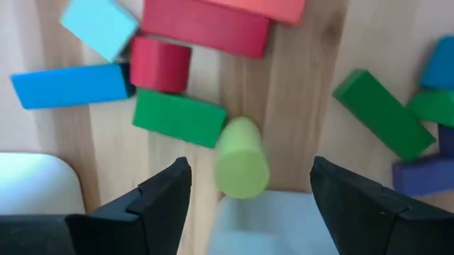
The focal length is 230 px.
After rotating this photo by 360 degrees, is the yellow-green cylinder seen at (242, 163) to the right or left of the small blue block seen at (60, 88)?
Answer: right
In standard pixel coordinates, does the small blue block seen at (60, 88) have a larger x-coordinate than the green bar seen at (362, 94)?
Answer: no
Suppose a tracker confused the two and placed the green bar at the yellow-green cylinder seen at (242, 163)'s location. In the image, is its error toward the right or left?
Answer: left
